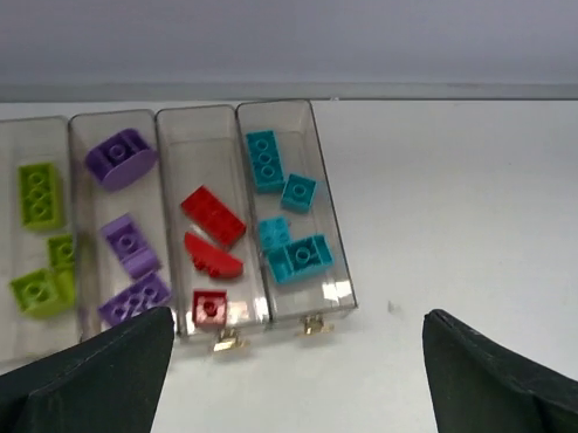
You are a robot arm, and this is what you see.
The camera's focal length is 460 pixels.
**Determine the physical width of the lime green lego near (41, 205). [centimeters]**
4.1

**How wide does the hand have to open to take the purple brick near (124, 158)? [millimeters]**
59

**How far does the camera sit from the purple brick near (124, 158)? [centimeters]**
45.3

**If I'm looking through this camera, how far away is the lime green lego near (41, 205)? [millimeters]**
442

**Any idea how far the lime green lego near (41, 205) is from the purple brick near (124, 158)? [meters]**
0.092

